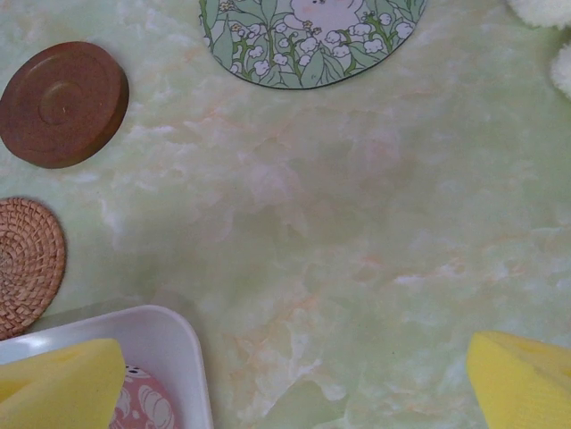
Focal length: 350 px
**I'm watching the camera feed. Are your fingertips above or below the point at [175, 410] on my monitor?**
Above.

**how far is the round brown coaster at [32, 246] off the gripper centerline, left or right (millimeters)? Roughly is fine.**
left 188

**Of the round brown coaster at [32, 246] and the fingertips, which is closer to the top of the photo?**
The round brown coaster at [32, 246].

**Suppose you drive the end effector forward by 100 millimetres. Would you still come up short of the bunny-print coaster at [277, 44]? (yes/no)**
Yes.

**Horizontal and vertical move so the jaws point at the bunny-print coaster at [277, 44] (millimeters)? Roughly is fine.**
left 10 / up 80

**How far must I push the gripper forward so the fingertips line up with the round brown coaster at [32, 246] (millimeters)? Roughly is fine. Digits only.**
148

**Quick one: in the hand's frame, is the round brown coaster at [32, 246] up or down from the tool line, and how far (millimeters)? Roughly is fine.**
down 53

